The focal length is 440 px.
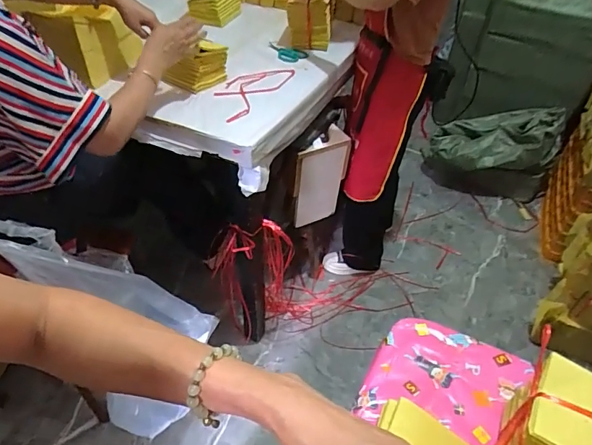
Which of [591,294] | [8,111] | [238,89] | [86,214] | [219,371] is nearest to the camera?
[219,371]

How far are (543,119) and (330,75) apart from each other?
1100 millimetres

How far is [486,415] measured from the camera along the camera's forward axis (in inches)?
24.40

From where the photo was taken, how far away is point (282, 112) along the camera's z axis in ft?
3.453

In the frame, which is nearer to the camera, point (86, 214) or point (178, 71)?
point (178, 71)

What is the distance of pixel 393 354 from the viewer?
2.239ft

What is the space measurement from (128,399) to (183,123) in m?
0.659

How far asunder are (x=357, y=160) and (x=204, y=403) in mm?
1376

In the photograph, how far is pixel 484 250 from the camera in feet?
5.958

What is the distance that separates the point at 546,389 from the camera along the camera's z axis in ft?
1.688

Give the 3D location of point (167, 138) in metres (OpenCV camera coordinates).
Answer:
(-0.302, -0.198, 1.029)

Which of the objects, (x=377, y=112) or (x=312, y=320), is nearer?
(x=377, y=112)

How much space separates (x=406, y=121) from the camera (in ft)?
4.595

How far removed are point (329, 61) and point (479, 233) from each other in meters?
1.065

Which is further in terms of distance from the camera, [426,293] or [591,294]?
[426,293]

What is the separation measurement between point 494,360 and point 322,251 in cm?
131.7

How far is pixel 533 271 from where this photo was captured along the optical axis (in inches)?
68.66

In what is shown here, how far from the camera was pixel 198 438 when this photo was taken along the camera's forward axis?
129.2 cm

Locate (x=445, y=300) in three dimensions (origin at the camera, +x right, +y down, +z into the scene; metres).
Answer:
(0.566, 0.295, 1.658)

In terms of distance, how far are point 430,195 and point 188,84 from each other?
1.264m

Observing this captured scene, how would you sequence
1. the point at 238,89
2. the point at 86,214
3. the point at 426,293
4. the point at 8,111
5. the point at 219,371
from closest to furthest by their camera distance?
1. the point at 219,371
2. the point at 8,111
3. the point at 238,89
4. the point at 86,214
5. the point at 426,293

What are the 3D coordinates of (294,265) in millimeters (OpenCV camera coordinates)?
(-4, 172, 1751)

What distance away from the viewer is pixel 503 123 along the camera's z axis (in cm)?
190.2
